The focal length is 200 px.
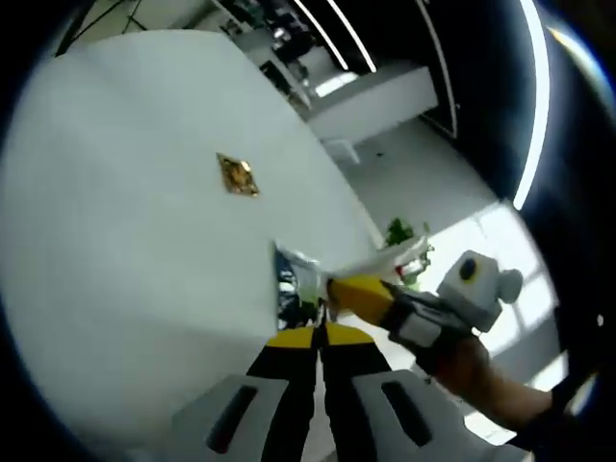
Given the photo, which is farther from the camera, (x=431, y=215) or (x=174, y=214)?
(x=431, y=215)

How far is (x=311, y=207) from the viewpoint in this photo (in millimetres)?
464

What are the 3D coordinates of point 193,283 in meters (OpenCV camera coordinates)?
(-0.095, 0.043, 0.140)

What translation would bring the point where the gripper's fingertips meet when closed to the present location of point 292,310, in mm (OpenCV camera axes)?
(-22, 45, 106)

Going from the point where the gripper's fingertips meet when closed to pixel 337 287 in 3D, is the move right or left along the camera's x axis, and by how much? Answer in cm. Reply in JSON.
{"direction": "right", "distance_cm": 2.1}

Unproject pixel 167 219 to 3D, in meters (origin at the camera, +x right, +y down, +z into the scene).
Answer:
(-0.121, -0.008, 0.140)

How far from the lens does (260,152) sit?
35.6cm

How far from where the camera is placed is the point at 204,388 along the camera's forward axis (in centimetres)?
9.7

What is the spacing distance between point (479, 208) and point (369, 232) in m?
2.180

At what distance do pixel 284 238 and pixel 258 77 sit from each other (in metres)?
0.711

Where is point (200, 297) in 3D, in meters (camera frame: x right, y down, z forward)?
(-0.089, 0.054, 0.139)

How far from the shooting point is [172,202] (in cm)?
15.1

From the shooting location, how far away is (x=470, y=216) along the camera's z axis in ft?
7.067

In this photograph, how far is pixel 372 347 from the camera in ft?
0.233

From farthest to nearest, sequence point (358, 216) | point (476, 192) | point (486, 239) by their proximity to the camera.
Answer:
point (476, 192), point (486, 239), point (358, 216)

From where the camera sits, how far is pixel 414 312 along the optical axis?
0.436ft

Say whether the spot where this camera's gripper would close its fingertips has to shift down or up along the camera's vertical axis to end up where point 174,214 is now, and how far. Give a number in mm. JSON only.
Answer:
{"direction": "up", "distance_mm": 64}

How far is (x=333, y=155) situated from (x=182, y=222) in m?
1.306

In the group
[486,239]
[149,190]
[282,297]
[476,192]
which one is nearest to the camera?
[149,190]

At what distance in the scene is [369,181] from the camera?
321.5 centimetres

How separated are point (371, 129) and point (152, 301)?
325.3cm

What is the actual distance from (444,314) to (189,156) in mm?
302

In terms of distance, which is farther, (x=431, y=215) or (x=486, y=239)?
(x=431, y=215)

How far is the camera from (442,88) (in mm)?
2182

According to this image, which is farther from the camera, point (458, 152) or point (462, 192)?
point (458, 152)

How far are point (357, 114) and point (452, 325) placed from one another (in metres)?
3.019

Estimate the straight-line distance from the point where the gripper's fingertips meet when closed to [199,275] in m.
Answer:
0.095
